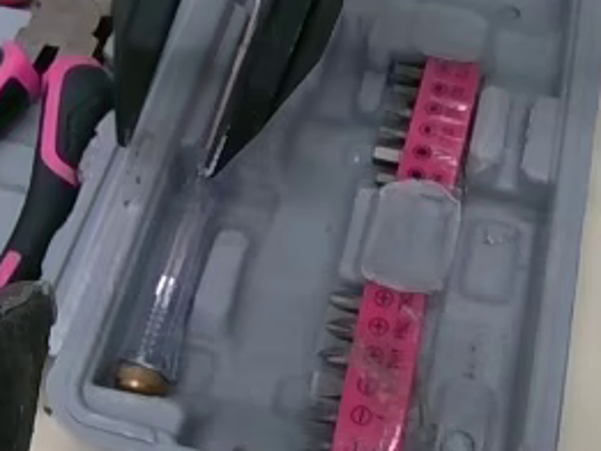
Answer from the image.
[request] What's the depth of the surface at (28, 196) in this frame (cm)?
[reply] 25 cm
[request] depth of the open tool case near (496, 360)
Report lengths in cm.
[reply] 23 cm
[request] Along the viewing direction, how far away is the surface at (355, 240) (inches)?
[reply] 9 in
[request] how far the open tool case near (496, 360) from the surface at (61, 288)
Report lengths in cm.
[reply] 11 cm
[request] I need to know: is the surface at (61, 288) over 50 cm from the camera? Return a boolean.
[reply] False
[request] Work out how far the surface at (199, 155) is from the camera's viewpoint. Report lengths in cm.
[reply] 25 cm
